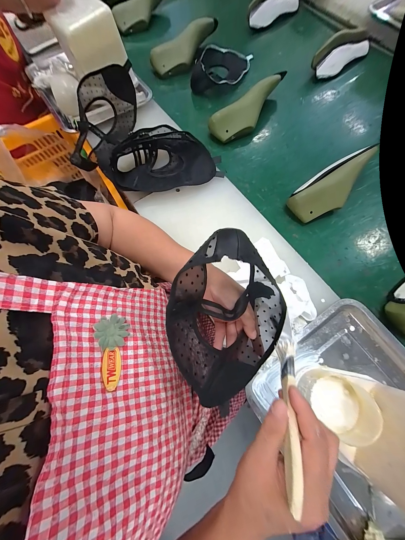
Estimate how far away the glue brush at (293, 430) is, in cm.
19.8
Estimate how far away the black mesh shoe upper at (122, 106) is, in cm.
51.4
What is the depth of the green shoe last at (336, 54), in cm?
65.5
